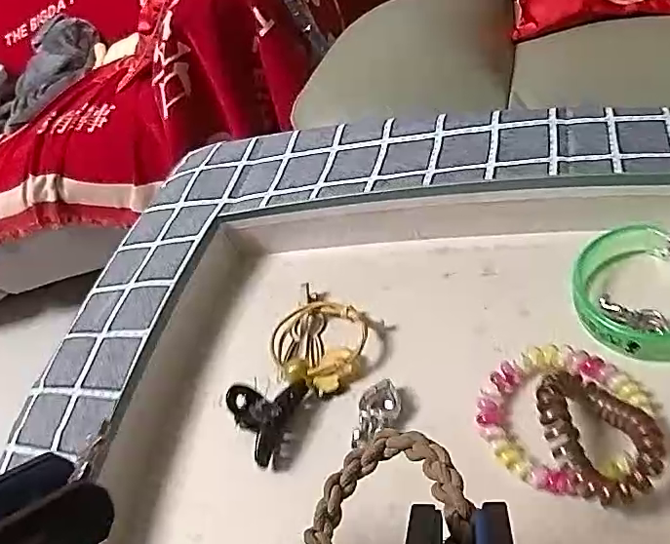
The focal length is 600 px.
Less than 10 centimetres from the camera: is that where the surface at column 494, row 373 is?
No
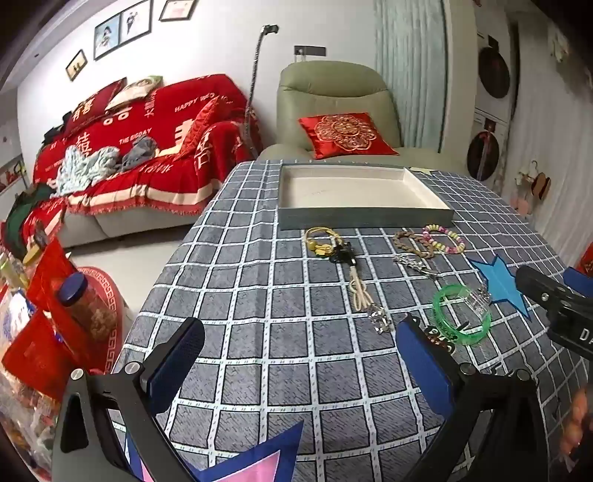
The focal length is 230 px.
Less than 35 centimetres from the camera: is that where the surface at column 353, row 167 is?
No
